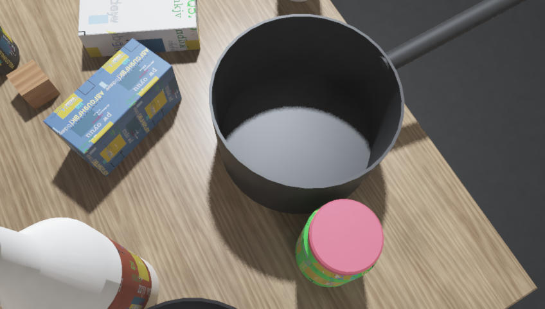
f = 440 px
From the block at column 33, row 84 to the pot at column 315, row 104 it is 34.6 cm.
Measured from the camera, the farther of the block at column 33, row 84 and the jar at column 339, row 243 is the block.
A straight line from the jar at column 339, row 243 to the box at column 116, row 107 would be 27.5 cm long.
